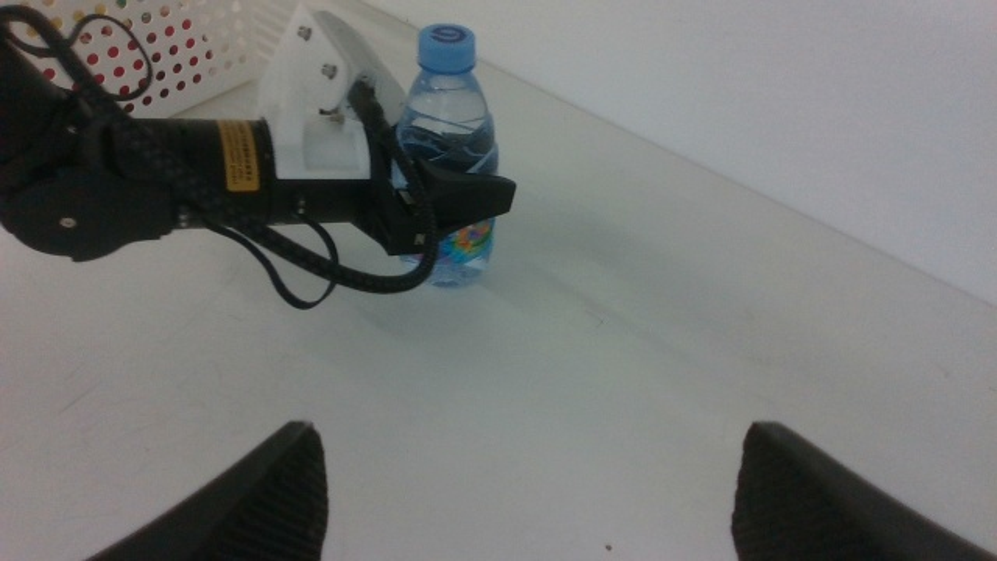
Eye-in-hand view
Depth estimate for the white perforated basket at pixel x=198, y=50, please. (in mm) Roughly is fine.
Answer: 593 millimetres, roughly.
